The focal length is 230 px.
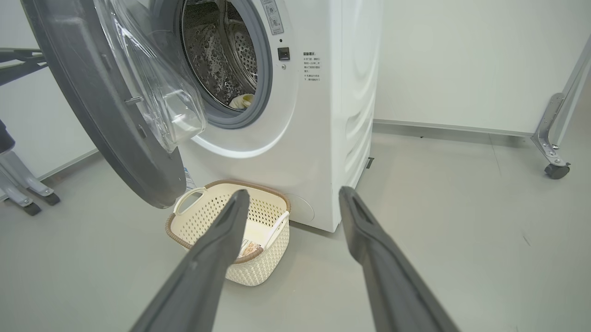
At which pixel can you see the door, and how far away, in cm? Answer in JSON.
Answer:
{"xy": [93, 115], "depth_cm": 27.0}

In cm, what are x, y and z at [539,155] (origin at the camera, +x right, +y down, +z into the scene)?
(95.0, -4.5, 85.3)

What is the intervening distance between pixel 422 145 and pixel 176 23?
98.2 cm

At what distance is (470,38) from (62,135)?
1.79m

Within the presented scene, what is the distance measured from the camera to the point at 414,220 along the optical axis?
660mm

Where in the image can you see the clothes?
[242,101]

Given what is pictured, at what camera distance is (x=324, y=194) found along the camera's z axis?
0.55 meters

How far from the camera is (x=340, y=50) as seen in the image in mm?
386

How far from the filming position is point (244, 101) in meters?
0.63

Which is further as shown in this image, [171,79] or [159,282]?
[159,282]

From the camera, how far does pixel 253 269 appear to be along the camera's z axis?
0.47 meters

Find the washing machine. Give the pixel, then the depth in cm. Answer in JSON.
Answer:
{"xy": [323, 138], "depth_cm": 45.7}

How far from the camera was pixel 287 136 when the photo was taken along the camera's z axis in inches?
19.47

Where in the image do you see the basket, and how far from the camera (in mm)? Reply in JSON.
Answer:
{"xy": [259, 271], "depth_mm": 491}

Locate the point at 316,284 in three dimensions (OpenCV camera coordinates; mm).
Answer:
(49, 276, 533)

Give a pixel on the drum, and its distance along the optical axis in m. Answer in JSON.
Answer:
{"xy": [222, 50], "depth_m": 0.669}

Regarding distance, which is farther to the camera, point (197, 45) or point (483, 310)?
point (197, 45)

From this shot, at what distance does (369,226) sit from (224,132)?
1.905 ft

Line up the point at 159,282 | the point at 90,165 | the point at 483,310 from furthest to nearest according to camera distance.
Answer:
the point at 90,165 → the point at 159,282 → the point at 483,310

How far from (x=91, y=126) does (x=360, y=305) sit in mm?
563

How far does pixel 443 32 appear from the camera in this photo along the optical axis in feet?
2.58

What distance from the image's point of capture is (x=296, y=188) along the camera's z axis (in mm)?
581
